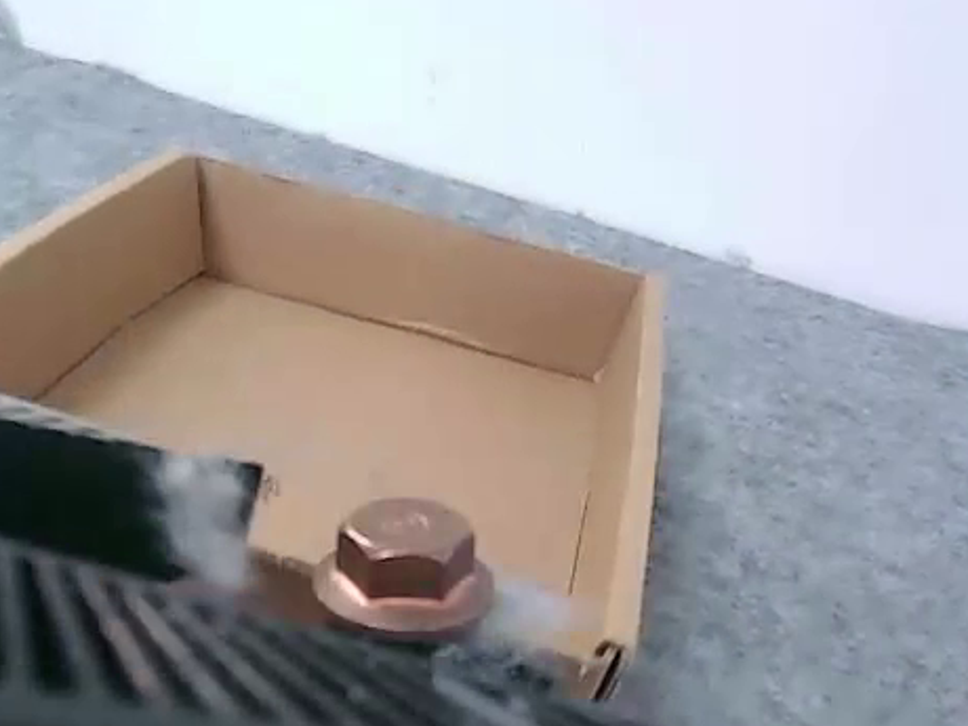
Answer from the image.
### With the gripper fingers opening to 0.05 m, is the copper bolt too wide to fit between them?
No.

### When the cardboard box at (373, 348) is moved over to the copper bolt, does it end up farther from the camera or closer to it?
Closer.

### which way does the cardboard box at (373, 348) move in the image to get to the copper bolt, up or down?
Down.

